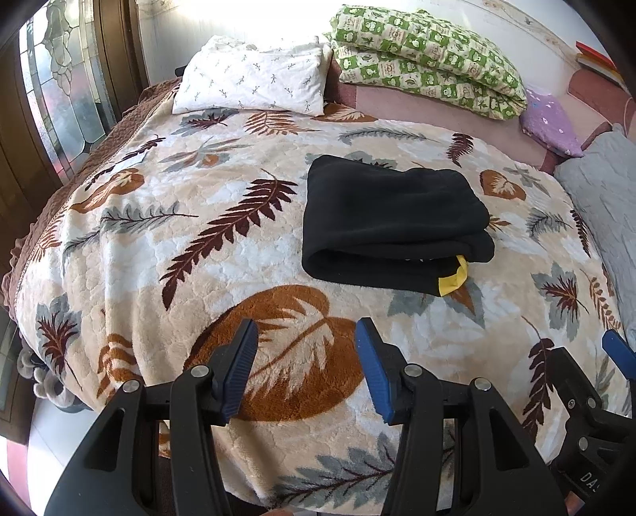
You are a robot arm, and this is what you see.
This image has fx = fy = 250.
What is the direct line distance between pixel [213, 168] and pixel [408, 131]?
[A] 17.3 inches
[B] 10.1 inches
A

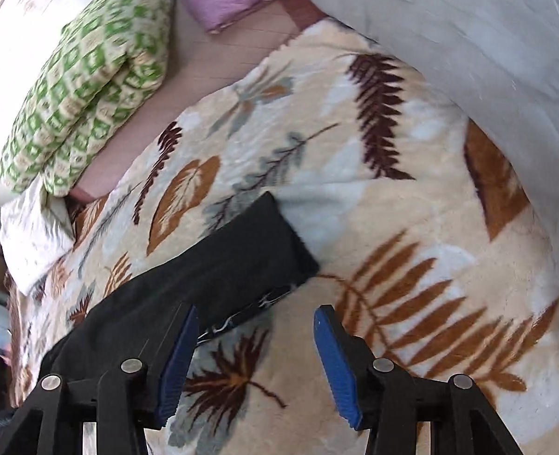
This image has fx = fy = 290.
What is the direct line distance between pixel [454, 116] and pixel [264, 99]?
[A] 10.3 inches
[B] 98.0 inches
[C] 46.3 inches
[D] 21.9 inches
A

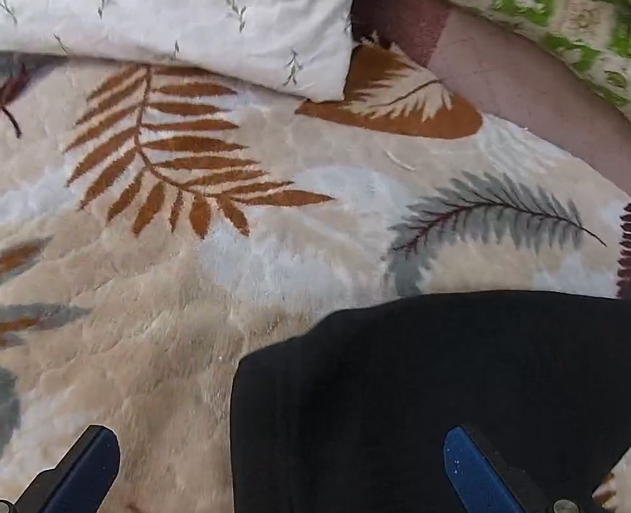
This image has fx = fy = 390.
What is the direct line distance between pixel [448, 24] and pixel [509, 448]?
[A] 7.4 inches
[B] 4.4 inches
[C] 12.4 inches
C

